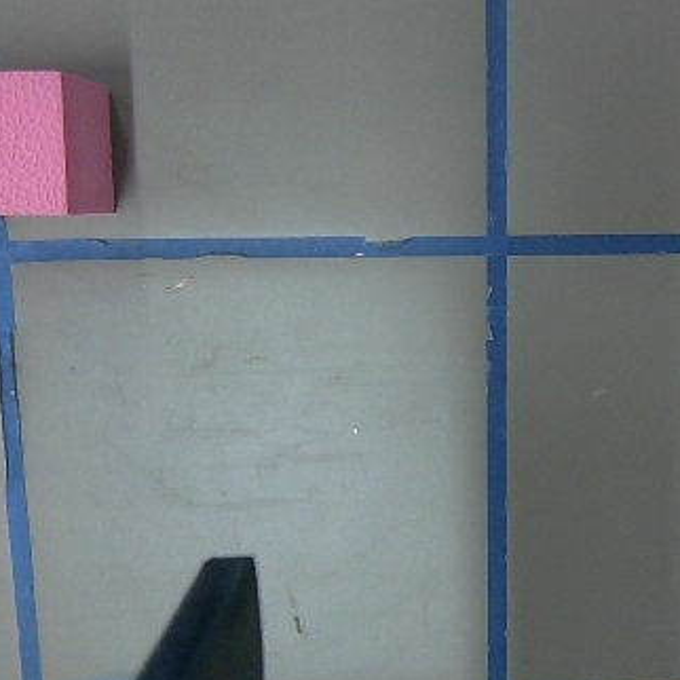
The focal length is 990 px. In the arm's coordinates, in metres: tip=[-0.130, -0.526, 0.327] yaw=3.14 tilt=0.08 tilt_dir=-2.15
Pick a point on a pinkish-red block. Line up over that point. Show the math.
Pinkish-red block: at (9, 144)
Where the gripper would land: (492, 320)
Gap right in the picture ≈ -0.200 m
Gap up in the picture ≈ 0.086 m
Picture right, in the arm's axes = (cos(yaw), sin(yaw)) = (cos(3.14), sin(3.14)) = (-1.000, 0.002)
Picture up, in the arm's axes = (-sin(yaw), cos(yaw)) = (-0.002, -1.000)
Move = gap right × picture right + gap up × picture up = -0.200 × (-1.000, 0.002) + 0.086 × (-0.002, -1.000) = (0.200, -0.086) m
Target = tip + move = (-0.130, -0.526) + (0.200, -0.086) = (0.070, -0.612) m
Distance to move = √(0.200² + (-0.086)²) = 0.218 m
Lined up before moving (within 0.02 m)? 0.218 ≥ 0.02, so no
